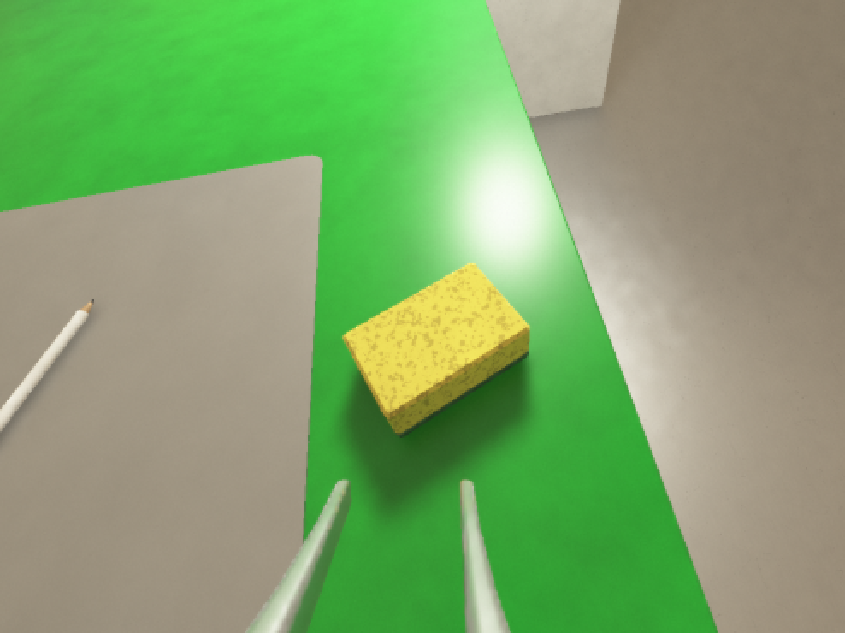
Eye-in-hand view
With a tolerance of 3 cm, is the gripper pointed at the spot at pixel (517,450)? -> No.
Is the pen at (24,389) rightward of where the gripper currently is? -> No.
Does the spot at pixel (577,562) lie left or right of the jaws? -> Right.
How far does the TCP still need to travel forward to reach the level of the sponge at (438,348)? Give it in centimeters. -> About 14.8 cm.
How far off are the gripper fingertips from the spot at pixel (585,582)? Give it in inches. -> About 6.3 in.
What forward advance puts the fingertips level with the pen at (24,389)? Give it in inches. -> About 7.5 in.
